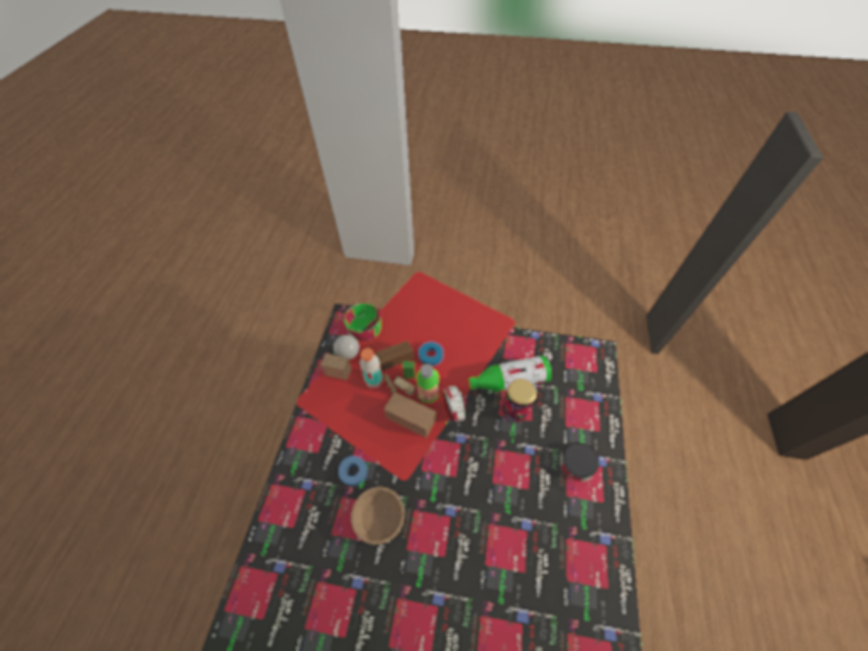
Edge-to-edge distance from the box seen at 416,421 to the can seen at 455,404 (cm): 3 cm
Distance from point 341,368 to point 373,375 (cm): 9 cm
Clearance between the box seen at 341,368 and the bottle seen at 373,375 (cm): 5 cm
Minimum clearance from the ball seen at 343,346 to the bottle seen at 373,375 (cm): 6 cm
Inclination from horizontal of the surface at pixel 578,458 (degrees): 0°
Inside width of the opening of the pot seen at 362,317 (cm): 10 cm
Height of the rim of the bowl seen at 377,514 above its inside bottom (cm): 4 cm
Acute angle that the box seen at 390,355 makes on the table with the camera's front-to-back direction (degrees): 66°
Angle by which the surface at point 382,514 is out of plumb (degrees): 90°
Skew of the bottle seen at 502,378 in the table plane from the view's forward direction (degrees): 78°
